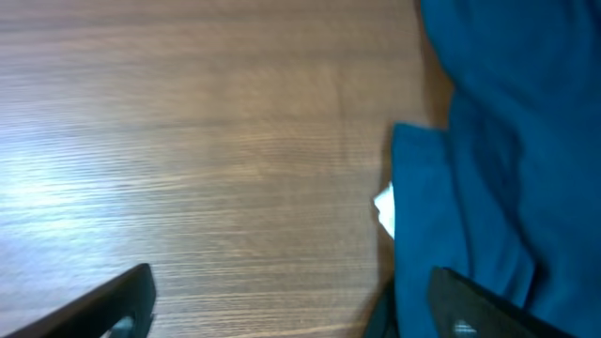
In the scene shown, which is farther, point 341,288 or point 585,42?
point 585,42

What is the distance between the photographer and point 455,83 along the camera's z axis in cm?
26.5

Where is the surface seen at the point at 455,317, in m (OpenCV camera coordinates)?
(0.042, 0.040, 0.080)

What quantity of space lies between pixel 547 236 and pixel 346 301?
0.161 meters

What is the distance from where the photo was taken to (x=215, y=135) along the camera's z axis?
257mm

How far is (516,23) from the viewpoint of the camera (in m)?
0.274

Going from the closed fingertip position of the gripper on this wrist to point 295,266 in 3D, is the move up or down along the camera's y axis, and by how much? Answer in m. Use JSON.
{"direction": "down", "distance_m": 0.043}

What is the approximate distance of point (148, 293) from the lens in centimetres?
9.0

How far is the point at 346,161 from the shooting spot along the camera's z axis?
0.259 meters

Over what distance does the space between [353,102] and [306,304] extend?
172 millimetres

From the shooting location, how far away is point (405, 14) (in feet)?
0.950

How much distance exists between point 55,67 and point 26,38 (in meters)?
0.039

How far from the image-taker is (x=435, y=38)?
0.274m

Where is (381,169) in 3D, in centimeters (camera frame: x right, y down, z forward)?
(7.1, 0.1, 25.9)

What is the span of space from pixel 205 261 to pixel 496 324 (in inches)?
8.32

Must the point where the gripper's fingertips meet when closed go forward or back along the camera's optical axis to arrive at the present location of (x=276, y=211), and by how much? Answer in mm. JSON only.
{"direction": "forward", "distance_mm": 153}

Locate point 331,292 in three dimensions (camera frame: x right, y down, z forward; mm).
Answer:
(27, 98, 239)

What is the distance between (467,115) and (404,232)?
11.4 centimetres

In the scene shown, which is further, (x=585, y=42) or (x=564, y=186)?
(x=585, y=42)

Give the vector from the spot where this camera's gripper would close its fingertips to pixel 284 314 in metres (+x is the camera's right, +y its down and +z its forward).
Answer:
(-0.010, 0.078, 0.139)

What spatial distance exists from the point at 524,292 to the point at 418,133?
0.145 m

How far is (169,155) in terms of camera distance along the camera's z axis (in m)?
0.251

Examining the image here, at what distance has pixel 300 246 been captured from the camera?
244 mm

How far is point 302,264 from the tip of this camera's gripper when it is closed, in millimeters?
152
